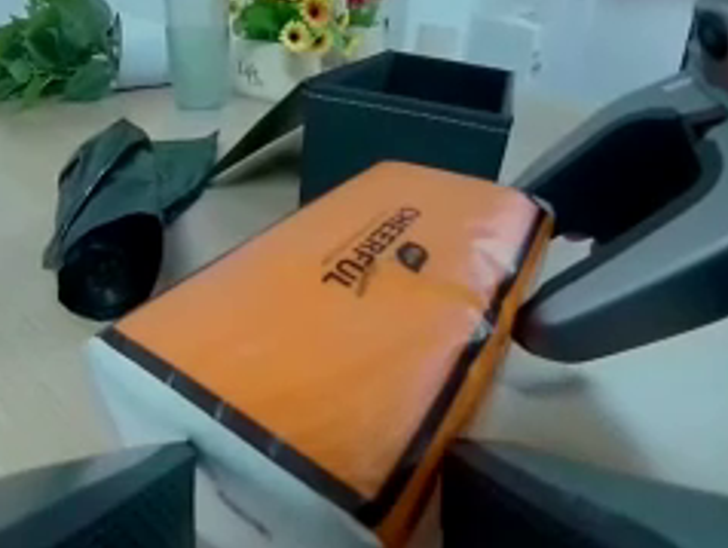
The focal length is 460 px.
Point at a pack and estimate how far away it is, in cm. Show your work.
Pixel: (338, 322)
Edge pixels: (179, 285), (458, 431)
Apparent size = √((458 − 179)² + (431 − 285)²) = 315 px
True size ≈ 7.1 cm
Distance from the camera = focal length × true size / apparent size = 460 × 7.1 / 315 = 10.4 cm
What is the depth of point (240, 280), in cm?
10.7
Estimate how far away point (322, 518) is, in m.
0.08
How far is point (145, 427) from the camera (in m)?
0.10
